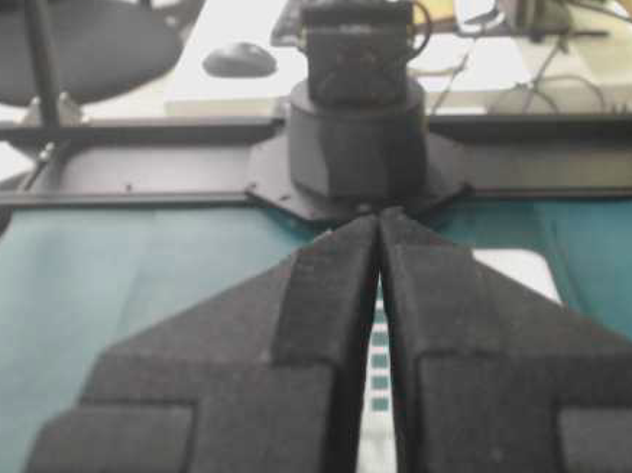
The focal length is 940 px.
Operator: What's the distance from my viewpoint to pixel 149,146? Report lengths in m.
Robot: 0.901 meters
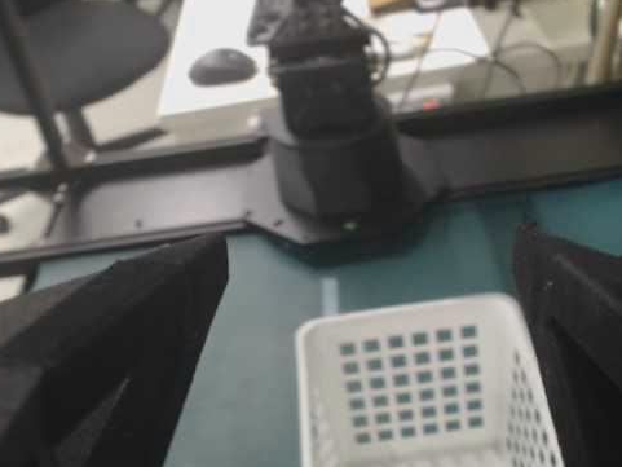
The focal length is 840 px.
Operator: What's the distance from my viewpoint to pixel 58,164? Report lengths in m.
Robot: 0.890 meters
